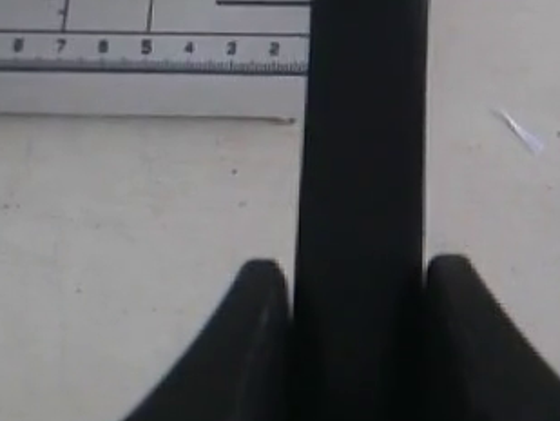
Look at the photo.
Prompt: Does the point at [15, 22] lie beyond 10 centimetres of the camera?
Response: Yes.

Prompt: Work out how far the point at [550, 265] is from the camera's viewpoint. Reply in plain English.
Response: Somewhere near 22.5 centimetres.

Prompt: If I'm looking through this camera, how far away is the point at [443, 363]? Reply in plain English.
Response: The depth is 9.1 centimetres.

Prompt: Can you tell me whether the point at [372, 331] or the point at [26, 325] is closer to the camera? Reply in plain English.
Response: The point at [372, 331] is in front.

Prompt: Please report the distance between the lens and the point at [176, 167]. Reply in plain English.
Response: Looks like 24.1 centimetres.

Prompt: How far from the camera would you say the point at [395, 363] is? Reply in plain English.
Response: Roughly 9.2 centimetres from the viewpoint.

